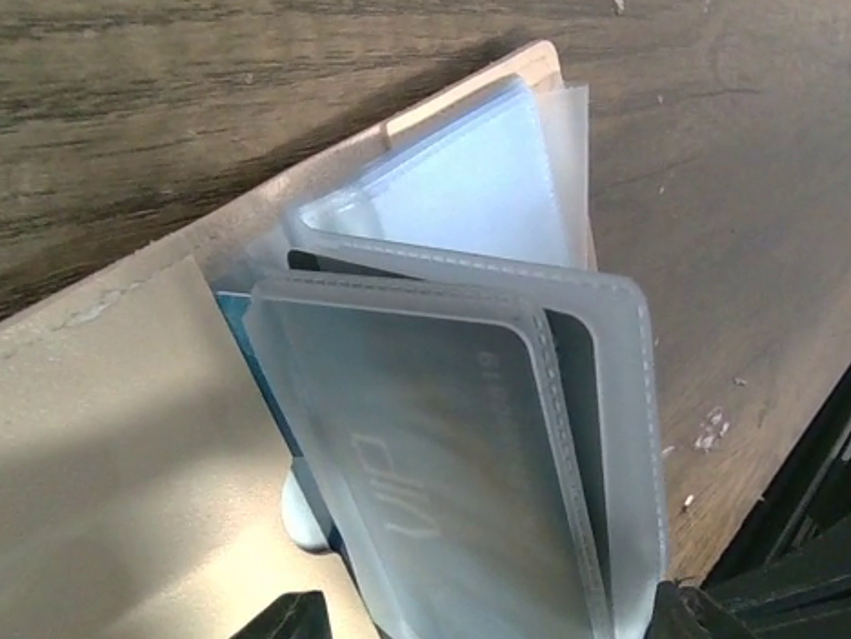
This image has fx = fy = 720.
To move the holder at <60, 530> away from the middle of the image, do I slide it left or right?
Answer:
Left
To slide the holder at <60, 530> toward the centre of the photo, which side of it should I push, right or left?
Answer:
Left
